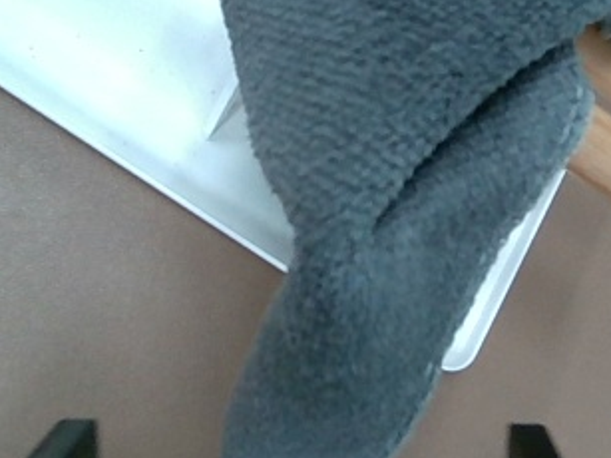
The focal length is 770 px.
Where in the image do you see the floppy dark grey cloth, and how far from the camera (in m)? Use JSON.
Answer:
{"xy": [405, 124], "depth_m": 0.104}

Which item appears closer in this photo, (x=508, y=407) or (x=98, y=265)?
(x=98, y=265)

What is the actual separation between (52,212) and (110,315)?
0.121ft

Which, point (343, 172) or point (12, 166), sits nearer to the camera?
point (343, 172)

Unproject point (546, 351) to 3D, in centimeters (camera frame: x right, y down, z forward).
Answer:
(8.9, 4.4, 28.3)

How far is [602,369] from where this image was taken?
28.9cm

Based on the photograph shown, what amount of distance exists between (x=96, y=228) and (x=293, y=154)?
0.154 meters

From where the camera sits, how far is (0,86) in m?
0.244

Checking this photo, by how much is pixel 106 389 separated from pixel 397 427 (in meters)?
0.142

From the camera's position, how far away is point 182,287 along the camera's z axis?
0.252 m

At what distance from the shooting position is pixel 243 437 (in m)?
0.133

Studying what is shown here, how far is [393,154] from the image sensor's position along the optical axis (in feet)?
0.339

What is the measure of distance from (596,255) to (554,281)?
0.022 m

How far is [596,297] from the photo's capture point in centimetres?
29.2

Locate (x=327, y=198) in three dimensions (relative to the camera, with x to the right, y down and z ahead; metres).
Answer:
(0.003, -0.004, 0.104)

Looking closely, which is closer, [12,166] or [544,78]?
[544,78]

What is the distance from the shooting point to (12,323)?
0.238 metres

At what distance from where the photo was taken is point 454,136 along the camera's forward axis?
0.360 feet
